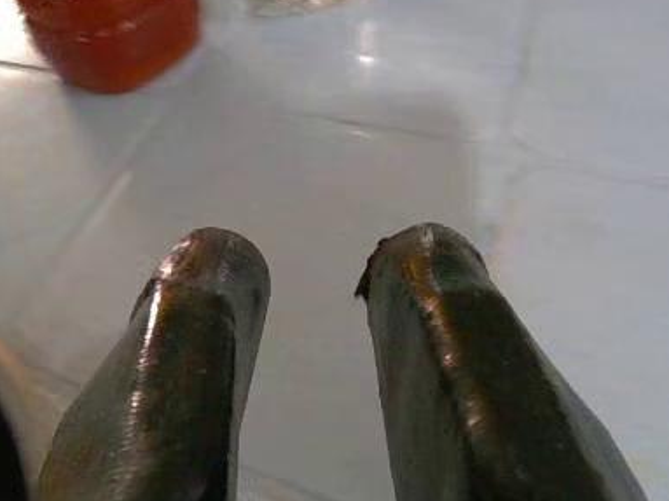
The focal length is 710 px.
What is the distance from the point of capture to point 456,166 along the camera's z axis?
20.1 cm

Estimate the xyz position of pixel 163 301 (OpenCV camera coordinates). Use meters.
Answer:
(-0.018, 0.005, 0.074)

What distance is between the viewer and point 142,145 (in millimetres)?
226

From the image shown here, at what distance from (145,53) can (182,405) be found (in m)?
0.208

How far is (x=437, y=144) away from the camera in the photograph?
0.208 m

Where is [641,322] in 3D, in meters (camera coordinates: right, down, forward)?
(0.064, 0.015, 0.159)

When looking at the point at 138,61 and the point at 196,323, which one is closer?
the point at 196,323

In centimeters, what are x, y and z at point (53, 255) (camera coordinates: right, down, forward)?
(-8.0, 0.2, 19.5)

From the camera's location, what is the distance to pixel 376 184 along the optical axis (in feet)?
0.655

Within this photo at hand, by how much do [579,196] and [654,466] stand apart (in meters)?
0.072

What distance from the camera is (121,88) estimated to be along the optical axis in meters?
0.248

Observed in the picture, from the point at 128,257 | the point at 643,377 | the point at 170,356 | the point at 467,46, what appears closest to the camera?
the point at 170,356

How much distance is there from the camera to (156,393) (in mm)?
62

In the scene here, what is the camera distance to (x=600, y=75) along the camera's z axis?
0.721 ft

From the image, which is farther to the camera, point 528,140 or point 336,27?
point 336,27

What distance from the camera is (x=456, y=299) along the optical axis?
0.076 metres

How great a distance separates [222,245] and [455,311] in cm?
3.2

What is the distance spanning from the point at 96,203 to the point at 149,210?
0.019m

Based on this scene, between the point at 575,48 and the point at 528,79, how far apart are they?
2.2 centimetres

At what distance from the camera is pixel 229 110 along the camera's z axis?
0.235m

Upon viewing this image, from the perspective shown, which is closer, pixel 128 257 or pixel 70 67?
pixel 128 257

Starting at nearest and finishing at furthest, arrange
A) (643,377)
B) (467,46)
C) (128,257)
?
(643,377) < (128,257) < (467,46)

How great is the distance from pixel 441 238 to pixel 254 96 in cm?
16.3
